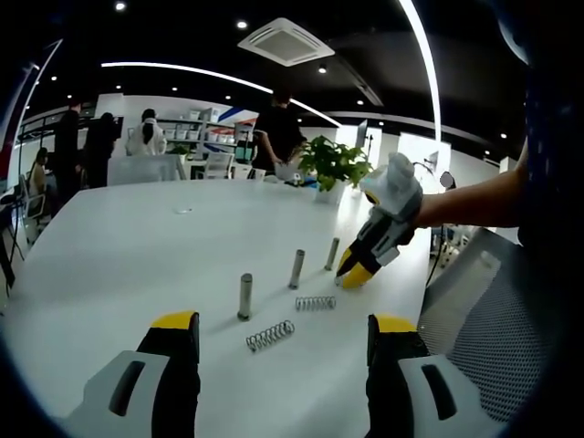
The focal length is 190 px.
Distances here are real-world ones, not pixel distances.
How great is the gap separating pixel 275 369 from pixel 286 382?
0.02 m

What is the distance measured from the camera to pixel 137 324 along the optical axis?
0.456ft

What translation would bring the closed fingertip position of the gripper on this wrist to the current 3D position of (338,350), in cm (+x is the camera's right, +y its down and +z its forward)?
(4.9, 7.5, 5.5)

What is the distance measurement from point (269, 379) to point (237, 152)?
395.4 centimetres

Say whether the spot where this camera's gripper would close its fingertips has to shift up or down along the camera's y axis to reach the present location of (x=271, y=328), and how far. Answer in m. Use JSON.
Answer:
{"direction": "down", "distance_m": 0.053}

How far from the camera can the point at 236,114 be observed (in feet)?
13.74

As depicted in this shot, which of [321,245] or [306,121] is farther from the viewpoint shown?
[306,121]

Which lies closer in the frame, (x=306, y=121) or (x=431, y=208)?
(x=431, y=208)

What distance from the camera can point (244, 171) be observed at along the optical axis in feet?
10.25

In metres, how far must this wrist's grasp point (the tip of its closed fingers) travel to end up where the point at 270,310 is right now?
0.12

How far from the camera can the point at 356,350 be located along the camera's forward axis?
170mm

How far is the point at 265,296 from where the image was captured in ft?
0.80

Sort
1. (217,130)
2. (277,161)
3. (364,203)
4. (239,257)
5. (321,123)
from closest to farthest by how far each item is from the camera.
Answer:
(239,257) < (364,203) < (277,161) < (217,130) < (321,123)

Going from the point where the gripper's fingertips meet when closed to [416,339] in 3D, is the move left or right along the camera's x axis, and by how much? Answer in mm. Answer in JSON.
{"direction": "right", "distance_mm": 59}

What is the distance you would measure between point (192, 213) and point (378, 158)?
5204 millimetres

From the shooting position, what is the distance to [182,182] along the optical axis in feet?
2.98

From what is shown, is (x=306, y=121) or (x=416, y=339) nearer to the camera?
(x=416, y=339)

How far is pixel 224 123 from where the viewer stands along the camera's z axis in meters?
3.97

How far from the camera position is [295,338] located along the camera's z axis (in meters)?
0.18

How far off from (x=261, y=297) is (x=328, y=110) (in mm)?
5771

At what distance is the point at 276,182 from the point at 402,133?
457.0cm

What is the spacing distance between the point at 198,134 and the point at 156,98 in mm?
1470

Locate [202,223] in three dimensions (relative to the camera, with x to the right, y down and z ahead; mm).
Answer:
(-214, -7, 442)

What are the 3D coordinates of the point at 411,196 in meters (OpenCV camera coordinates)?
(0.156, -0.037, 0.212)

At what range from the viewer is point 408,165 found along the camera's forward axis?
19.8cm

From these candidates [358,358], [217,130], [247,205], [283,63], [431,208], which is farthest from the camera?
[217,130]

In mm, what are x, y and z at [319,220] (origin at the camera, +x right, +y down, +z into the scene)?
(99, -18, 626)
